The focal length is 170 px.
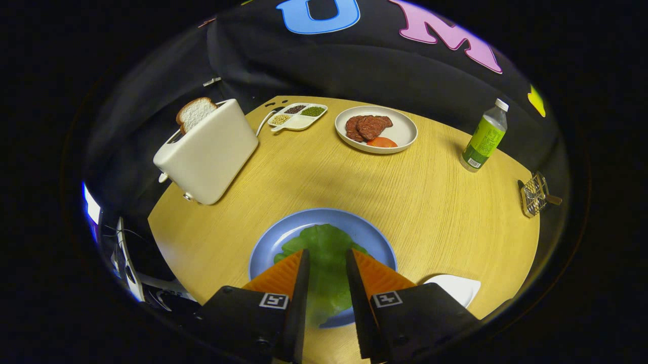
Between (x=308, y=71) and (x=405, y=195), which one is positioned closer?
(x=405, y=195)

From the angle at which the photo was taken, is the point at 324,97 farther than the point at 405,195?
Yes

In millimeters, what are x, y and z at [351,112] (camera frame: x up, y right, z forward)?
(247, 64, 422)

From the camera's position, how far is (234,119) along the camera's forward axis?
0.283m

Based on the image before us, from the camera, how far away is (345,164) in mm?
332

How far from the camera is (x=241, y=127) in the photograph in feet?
1.032

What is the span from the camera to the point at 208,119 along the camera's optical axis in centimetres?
22.1

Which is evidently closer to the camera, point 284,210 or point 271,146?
point 284,210

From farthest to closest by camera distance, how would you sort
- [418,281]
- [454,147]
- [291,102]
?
[291,102]
[454,147]
[418,281]

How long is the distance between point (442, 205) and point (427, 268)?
132 millimetres

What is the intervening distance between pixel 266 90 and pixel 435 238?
95.8 cm

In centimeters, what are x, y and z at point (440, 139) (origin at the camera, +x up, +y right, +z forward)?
(15.2, 30.0, 35.5)

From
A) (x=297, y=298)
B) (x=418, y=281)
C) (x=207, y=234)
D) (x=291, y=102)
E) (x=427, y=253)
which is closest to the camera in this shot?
(x=297, y=298)

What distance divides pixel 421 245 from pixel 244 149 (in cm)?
42.1

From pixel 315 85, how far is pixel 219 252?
0.719 metres

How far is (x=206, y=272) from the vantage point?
21.6cm

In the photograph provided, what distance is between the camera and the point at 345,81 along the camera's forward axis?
1.602ft

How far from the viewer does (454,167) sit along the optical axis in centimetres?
29.6

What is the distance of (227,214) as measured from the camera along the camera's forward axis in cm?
29.1

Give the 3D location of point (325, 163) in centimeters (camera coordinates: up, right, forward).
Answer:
(6.0, -0.7, 33.9)

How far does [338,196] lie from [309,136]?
217mm

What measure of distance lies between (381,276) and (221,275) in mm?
281

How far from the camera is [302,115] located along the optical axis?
1.456 ft
